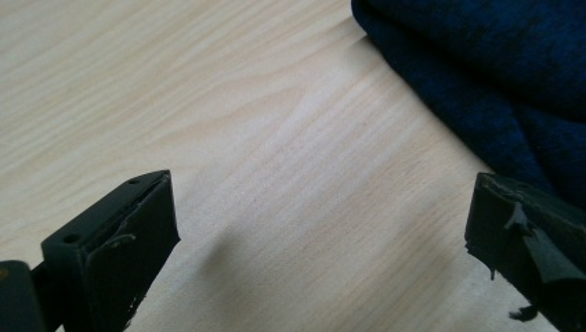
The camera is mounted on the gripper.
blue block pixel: no blue block visible
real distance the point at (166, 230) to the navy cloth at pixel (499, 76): 4.9 inches
